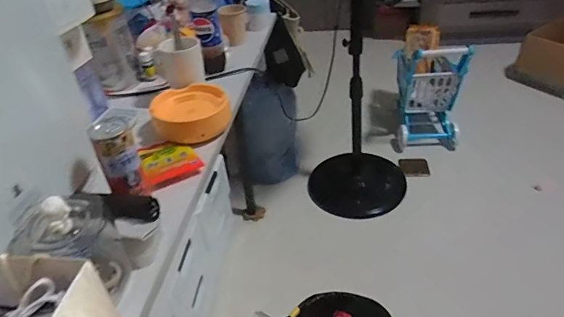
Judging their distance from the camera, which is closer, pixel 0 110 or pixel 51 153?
pixel 0 110

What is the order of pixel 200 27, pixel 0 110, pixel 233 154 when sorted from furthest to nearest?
pixel 233 154 → pixel 200 27 → pixel 0 110

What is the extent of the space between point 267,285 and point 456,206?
2.753 ft

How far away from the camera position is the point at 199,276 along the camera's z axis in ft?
3.828

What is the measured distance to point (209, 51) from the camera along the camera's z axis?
35.83 inches

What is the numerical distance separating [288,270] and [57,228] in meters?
1.139

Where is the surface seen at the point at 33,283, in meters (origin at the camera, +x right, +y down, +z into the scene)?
(-0.234, 0.118, 0.391)

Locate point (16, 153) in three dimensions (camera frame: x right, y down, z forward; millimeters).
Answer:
(-310, -6, 486)

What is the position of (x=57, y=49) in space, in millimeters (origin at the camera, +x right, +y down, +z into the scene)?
(-281, -137, 521)

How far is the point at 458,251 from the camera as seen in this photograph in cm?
169.3

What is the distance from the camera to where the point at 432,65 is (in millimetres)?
1699

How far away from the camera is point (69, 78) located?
54.4cm

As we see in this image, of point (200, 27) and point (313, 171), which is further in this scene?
point (313, 171)

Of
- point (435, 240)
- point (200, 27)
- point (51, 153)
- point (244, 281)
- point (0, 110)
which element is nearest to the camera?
point (0, 110)

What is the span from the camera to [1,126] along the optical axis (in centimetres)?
47.0

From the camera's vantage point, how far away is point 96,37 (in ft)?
2.698

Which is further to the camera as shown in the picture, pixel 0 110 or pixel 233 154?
pixel 233 154

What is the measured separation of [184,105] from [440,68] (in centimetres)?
126.6

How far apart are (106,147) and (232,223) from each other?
95.3cm

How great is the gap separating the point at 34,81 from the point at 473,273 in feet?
5.522

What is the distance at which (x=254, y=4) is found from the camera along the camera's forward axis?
109.7cm

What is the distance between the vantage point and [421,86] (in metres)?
1.682

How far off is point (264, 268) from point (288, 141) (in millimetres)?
486
